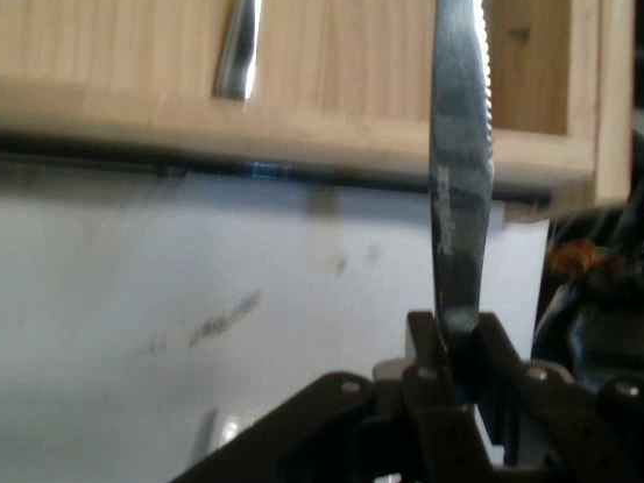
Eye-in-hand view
**Question:** If I'm looking through this camera, how far away is the point at (x=234, y=34)?
**Answer:** around 15.5 inches

**Question:** Camera-wise, the point at (x=514, y=407) or the point at (x=114, y=377), which is closer?
**Answer:** the point at (x=514, y=407)

**Question:** camera to the point at (x=12, y=242) distance pls
**Answer:** around 15.2 inches

**Question:** The point at (x=114, y=377) and the point at (x=514, y=407): distance?
**Answer:** around 11.7 inches

**Question:** Checking: how far is the point at (x=260, y=35) from my camera right now?
**Answer:** around 16.1 inches

**Question:** What is the distance between the camera and the point at (x=323, y=248)?
**Answer:** around 16.4 inches

**Question:** What's the as-the-crow-flies distance from the point at (x=260, y=35) to the point at (x=27, y=477)?
**Answer:** around 10.7 inches

**Question:** Please compute the straight-line distance between the point at (x=12, y=242) and the point at (x=323, y=248).
**Answer:** around 6.7 inches

